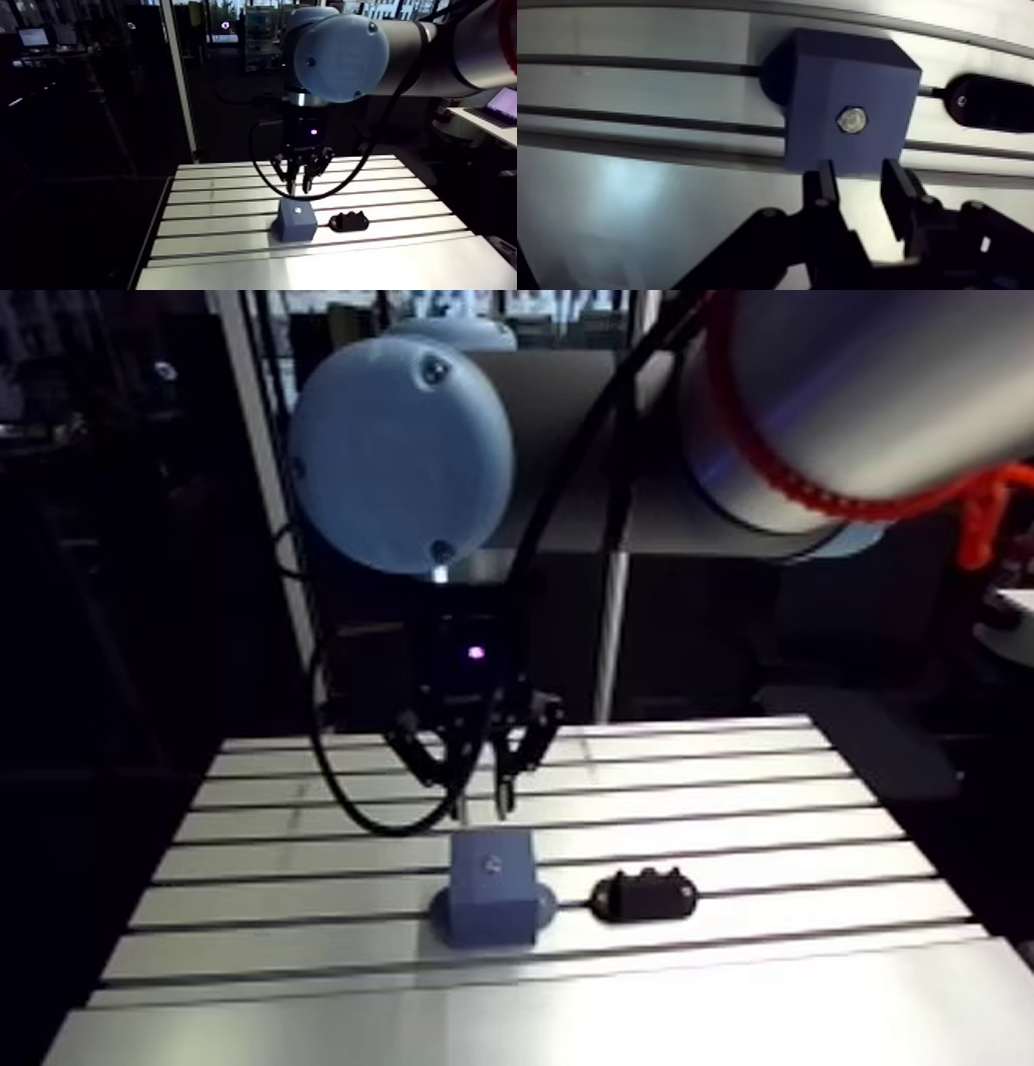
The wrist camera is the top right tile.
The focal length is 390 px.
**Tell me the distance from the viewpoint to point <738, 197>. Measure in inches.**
13.2 in

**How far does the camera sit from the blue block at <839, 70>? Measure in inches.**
8.5 in

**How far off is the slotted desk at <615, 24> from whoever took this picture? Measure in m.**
0.271 m

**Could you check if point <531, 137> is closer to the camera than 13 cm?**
No

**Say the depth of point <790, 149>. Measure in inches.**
9.5 in

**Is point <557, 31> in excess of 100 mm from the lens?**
Yes

